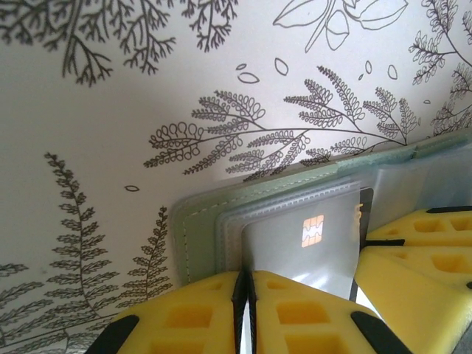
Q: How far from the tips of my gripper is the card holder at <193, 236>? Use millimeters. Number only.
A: 26
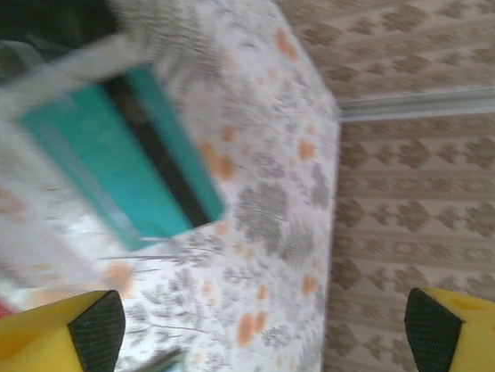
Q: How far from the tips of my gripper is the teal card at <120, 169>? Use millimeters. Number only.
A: 93
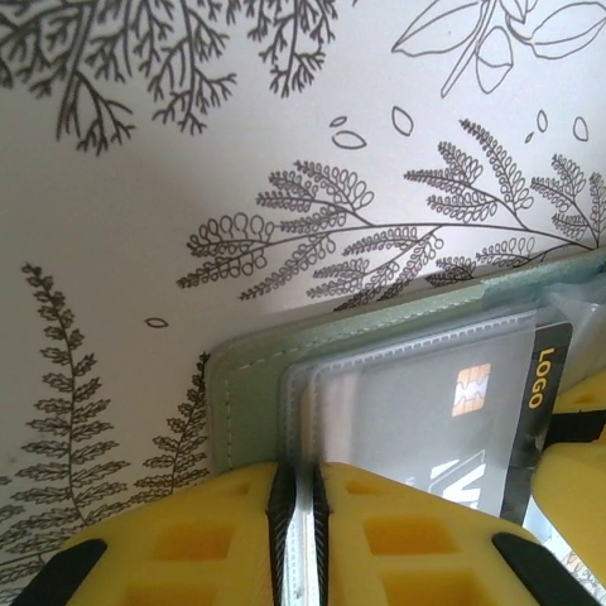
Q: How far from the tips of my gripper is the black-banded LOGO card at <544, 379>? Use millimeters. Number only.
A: 59
